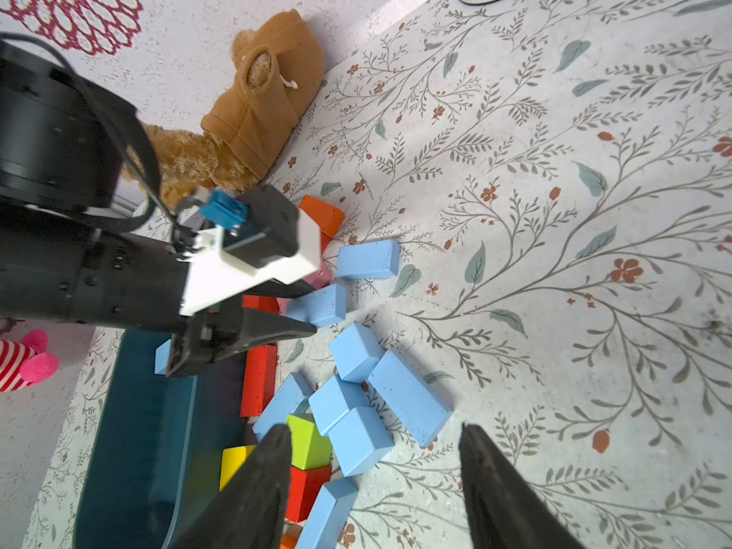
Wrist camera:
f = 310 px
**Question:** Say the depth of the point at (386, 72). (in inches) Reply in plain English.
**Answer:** The z-distance from the camera to the point at (386, 72) is 15.0 inches.

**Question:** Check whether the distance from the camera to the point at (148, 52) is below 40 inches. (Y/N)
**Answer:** Y

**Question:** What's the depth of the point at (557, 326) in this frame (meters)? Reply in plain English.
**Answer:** The point at (557, 326) is at a depth of 0.195 meters.

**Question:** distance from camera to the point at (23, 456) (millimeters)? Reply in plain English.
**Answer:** From the lens, the point at (23, 456) is about 553 millimeters away.

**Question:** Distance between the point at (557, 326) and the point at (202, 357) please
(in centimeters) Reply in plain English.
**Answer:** The segment joining the point at (557, 326) and the point at (202, 357) has a length of 23.5 centimeters.

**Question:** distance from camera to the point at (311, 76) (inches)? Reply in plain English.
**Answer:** From where the picture was taken, the point at (311, 76) is about 16.4 inches away.

